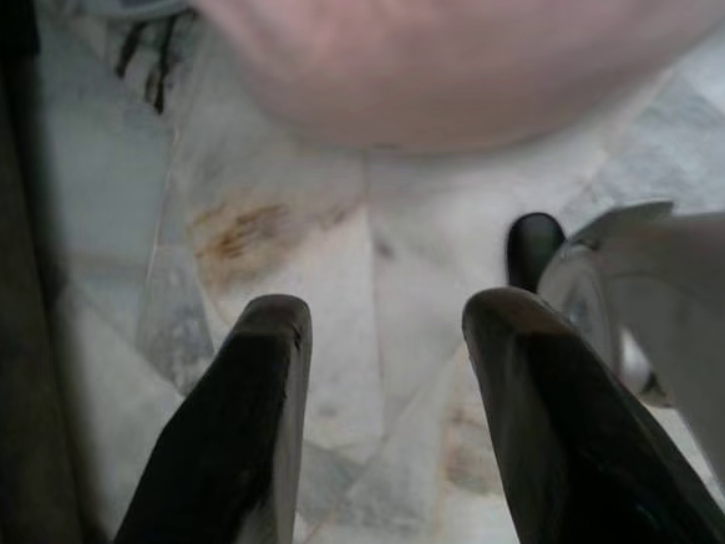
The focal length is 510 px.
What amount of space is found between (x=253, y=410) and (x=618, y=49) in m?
0.360

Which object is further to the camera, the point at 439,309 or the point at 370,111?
the point at 439,309

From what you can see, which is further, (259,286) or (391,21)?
(259,286)

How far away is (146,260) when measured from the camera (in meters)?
0.681

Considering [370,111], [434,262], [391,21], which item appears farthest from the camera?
[434,262]

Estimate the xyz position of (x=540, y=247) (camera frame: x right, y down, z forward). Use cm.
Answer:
(19.9, -2.8, 56.5)

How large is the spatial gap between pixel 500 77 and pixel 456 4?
2.75 inches

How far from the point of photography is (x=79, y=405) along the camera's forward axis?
30.07 inches

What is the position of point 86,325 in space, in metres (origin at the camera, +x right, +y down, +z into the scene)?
(-0.410, 0.079, 0.737)

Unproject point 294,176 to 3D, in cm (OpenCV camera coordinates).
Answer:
(-8.5, -12.0, 62.8)

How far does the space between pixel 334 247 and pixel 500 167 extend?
21.9 centimetres

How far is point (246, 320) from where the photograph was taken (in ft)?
0.275

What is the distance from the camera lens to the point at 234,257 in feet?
2.189

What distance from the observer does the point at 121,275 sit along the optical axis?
0.693 metres

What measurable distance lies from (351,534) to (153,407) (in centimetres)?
33.6

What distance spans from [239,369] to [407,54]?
0.950 ft

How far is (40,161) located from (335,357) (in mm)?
527

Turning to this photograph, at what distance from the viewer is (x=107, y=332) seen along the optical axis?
28.53 inches

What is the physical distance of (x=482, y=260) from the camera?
0.593m

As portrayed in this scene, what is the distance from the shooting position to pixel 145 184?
676 mm

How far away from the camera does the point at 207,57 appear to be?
63.8cm

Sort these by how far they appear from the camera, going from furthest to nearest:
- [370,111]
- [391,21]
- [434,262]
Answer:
1. [434,262]
2. [370,111]
3. [391,21]
